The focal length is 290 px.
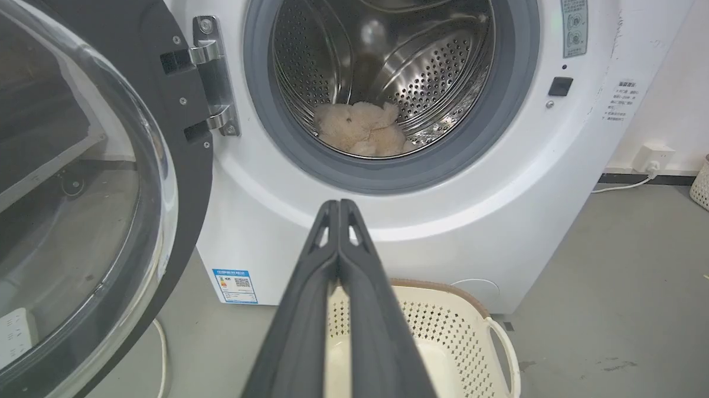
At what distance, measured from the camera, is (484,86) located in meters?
0.386

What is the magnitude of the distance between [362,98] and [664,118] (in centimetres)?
102.3

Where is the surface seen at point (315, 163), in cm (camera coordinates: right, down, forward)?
(-5.7, -5.1, 41.3)

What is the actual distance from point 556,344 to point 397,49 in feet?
2.256

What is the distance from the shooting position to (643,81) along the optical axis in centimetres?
31.2

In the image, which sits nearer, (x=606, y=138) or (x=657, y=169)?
(x=606, y=138)

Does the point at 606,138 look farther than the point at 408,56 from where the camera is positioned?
No

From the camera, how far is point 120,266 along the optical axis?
0.270m

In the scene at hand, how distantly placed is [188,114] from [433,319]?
1.669ft

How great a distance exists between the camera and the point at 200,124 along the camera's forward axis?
0.319m

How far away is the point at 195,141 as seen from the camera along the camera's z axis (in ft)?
1.030

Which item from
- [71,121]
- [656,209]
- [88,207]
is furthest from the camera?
[656,209]

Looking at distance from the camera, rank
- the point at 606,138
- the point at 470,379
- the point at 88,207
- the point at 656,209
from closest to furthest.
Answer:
1. the point at 88,207
2. the point at 606,138
3. the point at 470,379
4. the point at 656,209

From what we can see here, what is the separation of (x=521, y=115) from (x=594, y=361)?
52.7 cm

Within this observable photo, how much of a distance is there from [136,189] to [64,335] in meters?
0.144

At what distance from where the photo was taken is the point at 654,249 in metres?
0.779

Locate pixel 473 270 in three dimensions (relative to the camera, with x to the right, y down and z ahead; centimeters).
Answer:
(20.8, 12.7, 51.2)

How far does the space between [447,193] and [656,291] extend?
0.675 metres

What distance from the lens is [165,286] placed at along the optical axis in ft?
1.075

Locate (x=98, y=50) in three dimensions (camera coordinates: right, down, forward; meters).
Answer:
(-0.199, -0.115, 0.206)

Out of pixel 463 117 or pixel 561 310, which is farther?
pixel 561 310

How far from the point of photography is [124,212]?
27.4 cm

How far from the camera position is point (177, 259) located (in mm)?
336
